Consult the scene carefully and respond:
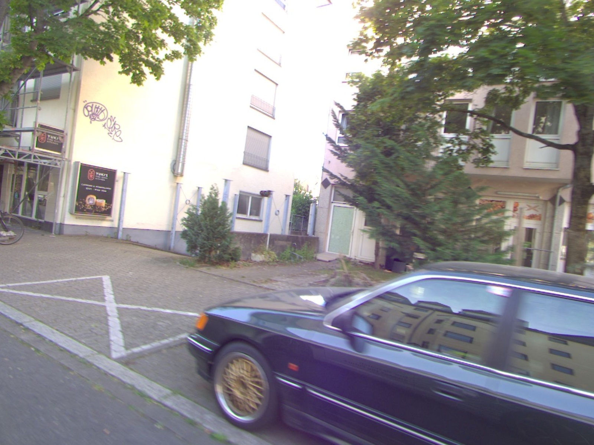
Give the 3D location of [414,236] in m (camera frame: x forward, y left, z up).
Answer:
(6.27, -2.06, -0.23)

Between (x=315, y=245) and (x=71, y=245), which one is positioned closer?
(x=71, y=245)

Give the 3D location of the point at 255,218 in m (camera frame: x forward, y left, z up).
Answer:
(19.72, 2.14, 0.20)

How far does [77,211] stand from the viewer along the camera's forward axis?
12.2 m

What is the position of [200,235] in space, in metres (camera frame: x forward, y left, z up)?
(9.40, 2.41, -0.32)

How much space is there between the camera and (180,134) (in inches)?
591

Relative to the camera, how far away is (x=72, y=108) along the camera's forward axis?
12199mm

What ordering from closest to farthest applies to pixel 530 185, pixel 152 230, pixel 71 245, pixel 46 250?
pixel 46 250 < pixel 71 245 < pixel 530 185 < pixel 152 230

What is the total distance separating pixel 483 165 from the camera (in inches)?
388

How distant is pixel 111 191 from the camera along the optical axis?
511 inches

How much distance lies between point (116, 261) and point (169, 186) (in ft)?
22.1

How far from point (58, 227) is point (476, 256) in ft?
40.3

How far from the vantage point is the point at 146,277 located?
7.53 metres

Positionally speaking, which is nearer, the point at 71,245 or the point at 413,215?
the point at 413,215

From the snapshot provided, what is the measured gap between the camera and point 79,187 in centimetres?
1217

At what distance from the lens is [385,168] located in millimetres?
5911

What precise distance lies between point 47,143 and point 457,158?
39.4ft

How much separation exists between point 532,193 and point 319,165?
24.4 feet

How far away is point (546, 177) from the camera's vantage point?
1106cm

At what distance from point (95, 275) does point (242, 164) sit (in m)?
11.6

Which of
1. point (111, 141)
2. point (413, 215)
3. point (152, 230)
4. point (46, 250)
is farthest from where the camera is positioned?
point (152, 230)

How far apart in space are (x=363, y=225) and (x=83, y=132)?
10.5 m

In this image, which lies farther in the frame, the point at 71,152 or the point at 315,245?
the point at 315,245
